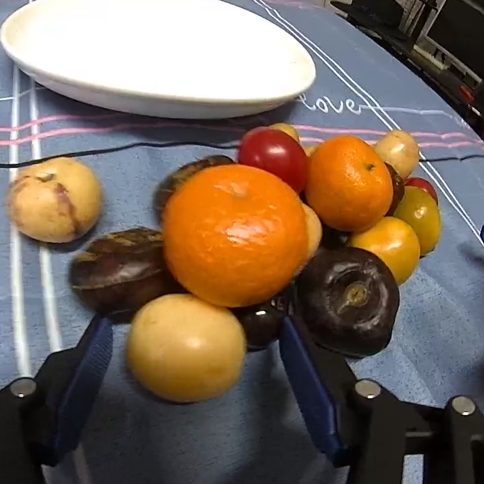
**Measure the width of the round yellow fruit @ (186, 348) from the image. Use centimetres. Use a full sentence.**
The round yellow fruit @ (186, 348) is roughly 3.9 centimeters across.

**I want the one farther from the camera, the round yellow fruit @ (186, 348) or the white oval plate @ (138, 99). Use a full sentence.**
Of the round yellow fruit @ (186, 348) and the white oval plate @ (138, 99), the one with the larger depth is the white oval plate.

